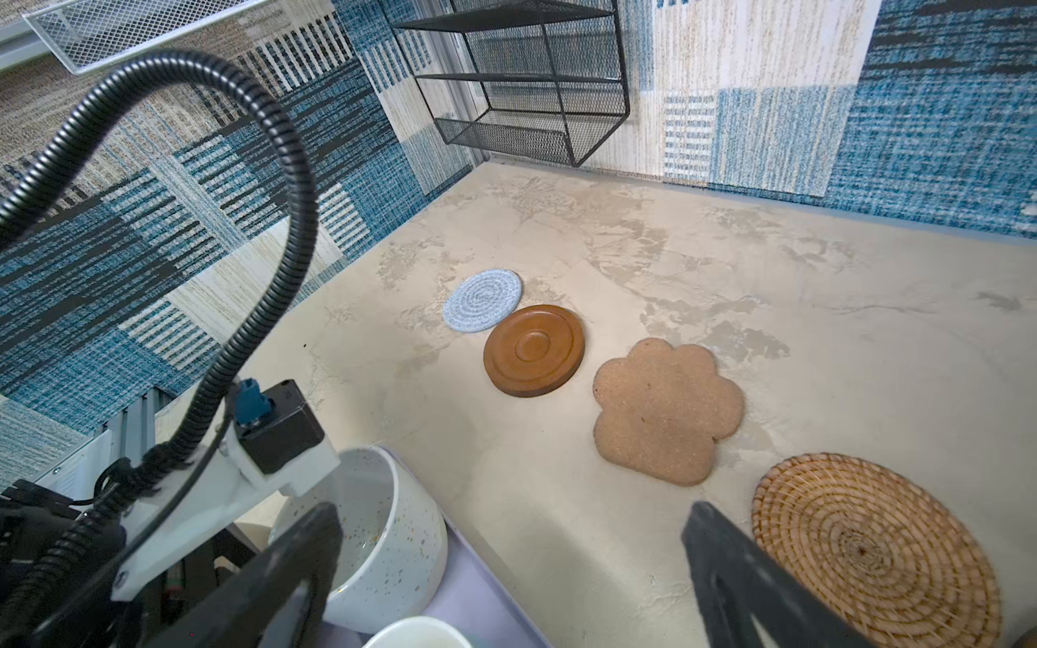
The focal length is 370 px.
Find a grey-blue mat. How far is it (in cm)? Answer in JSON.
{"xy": [483, 299], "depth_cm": 46.8}
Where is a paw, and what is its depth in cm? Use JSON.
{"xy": [668, 413], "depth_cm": 29.9}
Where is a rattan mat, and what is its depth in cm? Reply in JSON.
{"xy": [875, 549], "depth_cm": 21.2}
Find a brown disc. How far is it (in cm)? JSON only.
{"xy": [533, 351], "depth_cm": 38.7}
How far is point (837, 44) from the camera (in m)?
0.344
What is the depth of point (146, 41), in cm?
45.2
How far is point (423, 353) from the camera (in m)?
0.448
